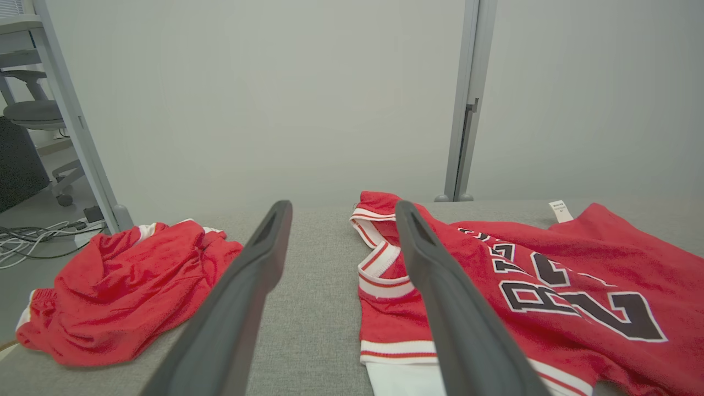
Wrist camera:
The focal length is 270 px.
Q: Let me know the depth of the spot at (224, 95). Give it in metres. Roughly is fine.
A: 0.66 m
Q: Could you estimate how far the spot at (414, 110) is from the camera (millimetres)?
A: 675 mm
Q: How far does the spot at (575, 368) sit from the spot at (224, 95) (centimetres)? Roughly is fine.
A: 77 cm
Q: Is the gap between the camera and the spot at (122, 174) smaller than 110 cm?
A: yes
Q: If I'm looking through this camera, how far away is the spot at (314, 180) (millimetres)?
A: 760 mm
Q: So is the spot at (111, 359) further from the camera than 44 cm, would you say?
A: no
